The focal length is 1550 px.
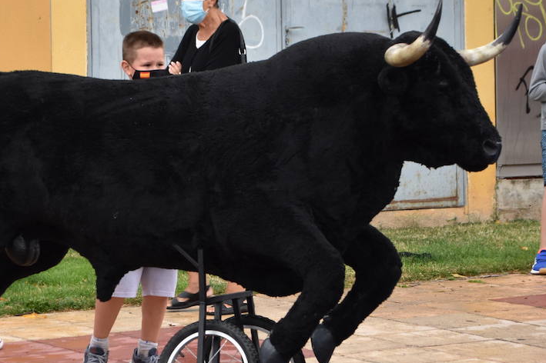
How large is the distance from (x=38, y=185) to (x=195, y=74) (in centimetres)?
80

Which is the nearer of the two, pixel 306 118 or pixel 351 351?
pixel 306 118

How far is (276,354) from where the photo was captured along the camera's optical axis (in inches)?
240

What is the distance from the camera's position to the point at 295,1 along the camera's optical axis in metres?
12.6

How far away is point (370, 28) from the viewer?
42.3ft

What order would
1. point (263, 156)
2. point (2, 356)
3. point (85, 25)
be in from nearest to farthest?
point (263, 156), point (2, 356), point (85, 25)

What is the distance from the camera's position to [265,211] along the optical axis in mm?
6083

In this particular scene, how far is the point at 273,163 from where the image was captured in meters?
6.14

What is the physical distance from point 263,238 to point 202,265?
36 centimetres

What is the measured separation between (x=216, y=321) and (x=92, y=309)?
3124 mm

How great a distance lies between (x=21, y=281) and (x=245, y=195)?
4534 millimetres

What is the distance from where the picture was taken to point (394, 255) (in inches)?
259

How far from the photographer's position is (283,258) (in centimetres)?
605

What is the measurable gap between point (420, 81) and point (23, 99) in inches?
63.5

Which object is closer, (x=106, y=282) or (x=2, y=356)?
(x=106, y=282)

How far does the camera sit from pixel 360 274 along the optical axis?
257 inches

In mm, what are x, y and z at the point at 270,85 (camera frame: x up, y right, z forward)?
(386, -9, 6247)

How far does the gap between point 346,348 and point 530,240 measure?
4.41 m

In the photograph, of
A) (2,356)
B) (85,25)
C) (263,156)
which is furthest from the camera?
(85,25)

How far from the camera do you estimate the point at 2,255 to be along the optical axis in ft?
22.0

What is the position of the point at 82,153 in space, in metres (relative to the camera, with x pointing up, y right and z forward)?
(0.11, -0.77, 6.24)

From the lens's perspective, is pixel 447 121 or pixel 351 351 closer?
pixel 447 121

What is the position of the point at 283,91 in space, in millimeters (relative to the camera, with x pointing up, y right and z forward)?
(359, 40, 6219)
